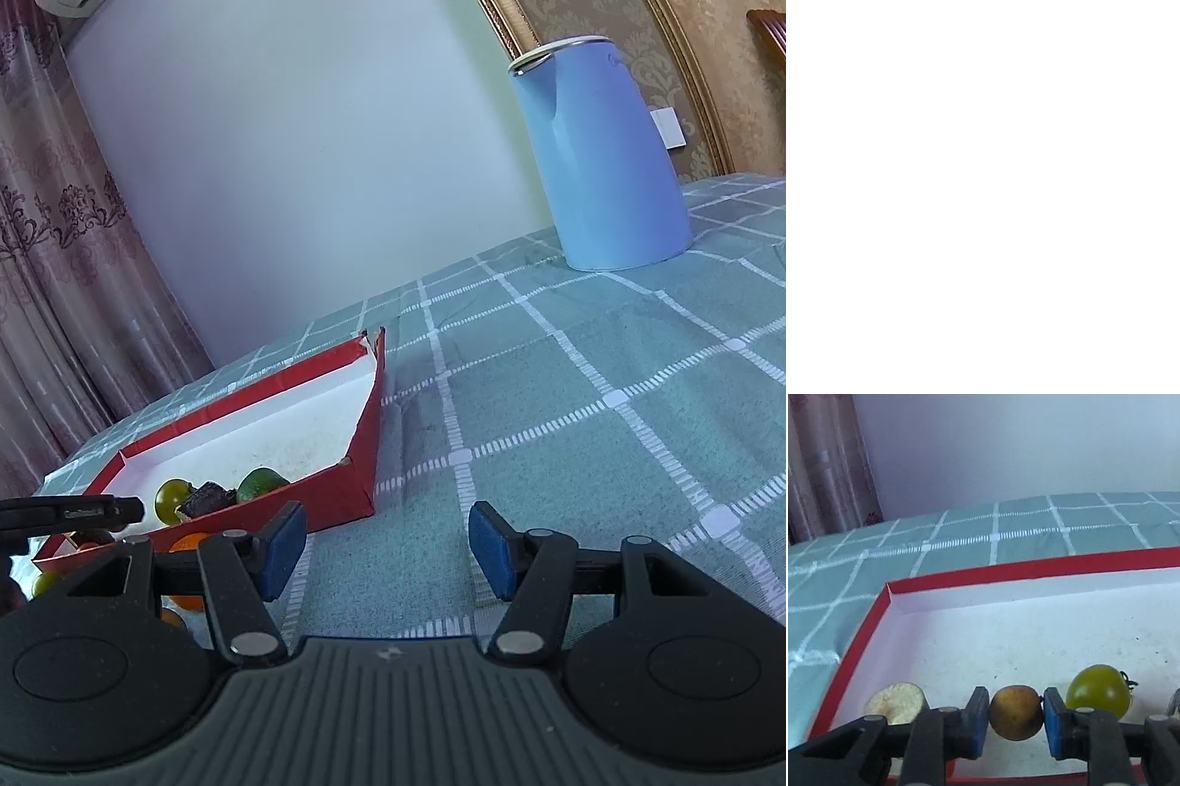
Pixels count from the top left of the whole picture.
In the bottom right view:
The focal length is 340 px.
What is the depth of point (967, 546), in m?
0.42
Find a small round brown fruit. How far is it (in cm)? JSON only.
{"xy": [1016, 711], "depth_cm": 12.1}
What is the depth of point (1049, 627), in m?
0.26
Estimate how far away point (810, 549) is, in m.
0.53
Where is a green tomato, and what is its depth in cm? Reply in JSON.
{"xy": [1097, 691], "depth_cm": 16.8}
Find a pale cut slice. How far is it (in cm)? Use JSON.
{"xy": [896, 700], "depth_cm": 16.9}
